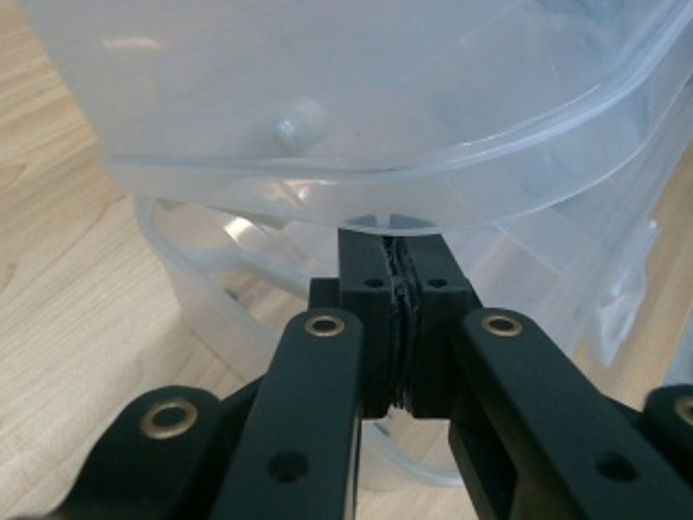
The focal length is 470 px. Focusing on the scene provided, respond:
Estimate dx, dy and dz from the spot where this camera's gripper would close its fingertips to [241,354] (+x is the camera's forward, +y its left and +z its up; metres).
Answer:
(0.137, 0.066, -0.043)

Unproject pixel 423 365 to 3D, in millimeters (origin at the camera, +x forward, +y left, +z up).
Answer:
(86, -14, -19)

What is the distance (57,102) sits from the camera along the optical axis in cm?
34.5

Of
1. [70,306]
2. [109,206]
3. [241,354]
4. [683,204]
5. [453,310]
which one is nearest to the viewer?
[453,310]

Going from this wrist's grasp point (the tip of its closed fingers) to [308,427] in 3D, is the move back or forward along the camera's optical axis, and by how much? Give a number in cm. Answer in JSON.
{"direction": "back", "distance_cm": 5.7}

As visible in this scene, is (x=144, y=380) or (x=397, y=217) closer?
(x=397, y=217)

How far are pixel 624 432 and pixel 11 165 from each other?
0.372 meters

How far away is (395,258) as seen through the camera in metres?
0.103

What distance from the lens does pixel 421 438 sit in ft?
0.877

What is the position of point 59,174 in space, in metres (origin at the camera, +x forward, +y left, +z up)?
(0.315, 0.193, 0.057)

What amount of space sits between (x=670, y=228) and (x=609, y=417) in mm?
411

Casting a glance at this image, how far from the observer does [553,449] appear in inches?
2.03

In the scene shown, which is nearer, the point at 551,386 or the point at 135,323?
the point at 551,386

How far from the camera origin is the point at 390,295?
86 mm

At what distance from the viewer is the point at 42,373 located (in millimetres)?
251

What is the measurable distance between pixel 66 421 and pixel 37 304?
2.84 inches

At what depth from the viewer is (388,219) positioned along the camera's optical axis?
11.0 cm

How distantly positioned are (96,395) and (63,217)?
0.121 metres

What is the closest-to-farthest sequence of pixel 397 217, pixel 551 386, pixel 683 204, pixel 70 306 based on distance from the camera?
pixel 551 386, pixel 397 217, pixel 70 306, pixel 683 204

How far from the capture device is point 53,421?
0.788ft

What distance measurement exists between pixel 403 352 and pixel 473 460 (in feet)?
0.075

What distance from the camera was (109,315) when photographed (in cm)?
27.3

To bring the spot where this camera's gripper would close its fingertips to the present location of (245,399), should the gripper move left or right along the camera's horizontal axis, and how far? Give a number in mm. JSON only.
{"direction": "left", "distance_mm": 25}

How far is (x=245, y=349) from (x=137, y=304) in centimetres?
8.2

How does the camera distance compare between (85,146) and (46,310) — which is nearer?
(46,310)

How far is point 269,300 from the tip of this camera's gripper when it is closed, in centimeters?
19.3

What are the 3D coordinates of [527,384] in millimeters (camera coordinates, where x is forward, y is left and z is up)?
(63, -24, -17)
